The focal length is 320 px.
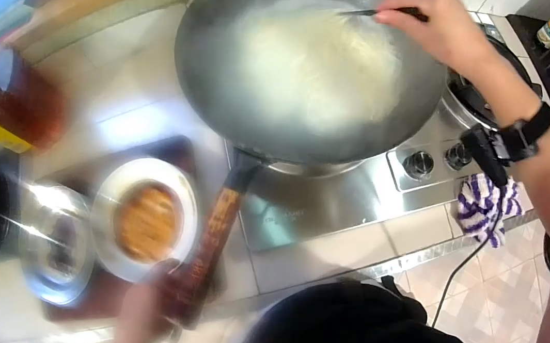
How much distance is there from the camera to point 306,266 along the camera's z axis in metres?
0.497

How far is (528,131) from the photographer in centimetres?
21.5

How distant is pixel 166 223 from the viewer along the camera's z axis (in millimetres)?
488

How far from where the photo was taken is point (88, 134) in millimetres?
567

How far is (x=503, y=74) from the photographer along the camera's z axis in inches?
8.67

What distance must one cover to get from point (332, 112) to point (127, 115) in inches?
16.22

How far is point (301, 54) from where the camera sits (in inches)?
18.48

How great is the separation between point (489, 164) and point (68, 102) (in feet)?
2.498

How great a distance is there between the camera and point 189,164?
538 mm

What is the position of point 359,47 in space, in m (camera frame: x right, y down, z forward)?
(0.129, -0.204, 0.472)

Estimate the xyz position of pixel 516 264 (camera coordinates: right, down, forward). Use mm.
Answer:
(1250, 451, 1236)

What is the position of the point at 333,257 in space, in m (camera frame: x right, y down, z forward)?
(0.094, 0.140, 0.492)

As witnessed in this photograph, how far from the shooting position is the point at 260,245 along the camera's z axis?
0.513 m

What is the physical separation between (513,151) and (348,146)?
18.0 centimetres

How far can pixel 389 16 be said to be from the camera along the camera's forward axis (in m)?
0.288

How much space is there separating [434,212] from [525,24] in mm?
743
